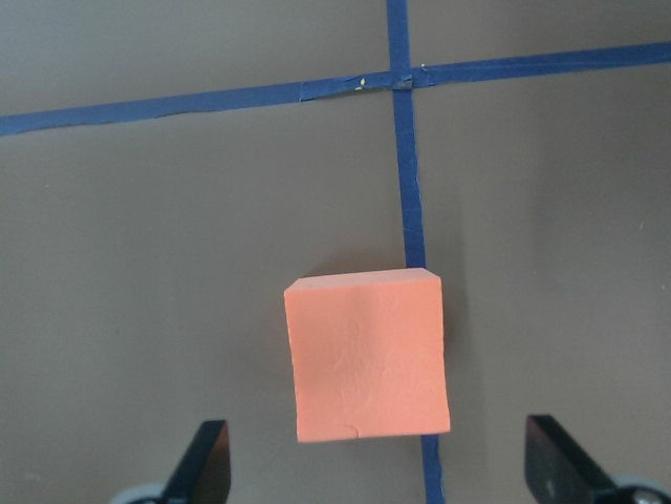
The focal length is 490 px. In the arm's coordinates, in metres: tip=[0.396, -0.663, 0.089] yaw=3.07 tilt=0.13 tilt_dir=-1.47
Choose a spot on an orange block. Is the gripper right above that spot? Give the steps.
Orange block: pixel (366, 355)
Where the gripper would land: (371, 406)
Offset right in the picture ≈ -0.001 m
Offset up in the picture ≈ 0.019 m
Picture right, in the arm's axes = (cos(yaw), sin(yaw)) = (cos(3.07), sin(3.07)) = (-0.997, 0.072)
Picture up, in the arm's axes = (-sin(yaw), cos(yaw)) = (-0.072, -0.997)
Move = offset right × picture right + offset up × picture up = -0.001 × (-0.997, 0.072) + 0.019 × (-0.072, -0.997) = (0.000, -0.019) m
Goal = tip + move = (0.396, -0.663) + (0.000, -0.019) = (0.396, -0.682) m
Length of the move = √(0.000² + (-0.019)²) = 0.019 m
Lined up (within 0.02 m)? 0.019 < 0.02, so yes
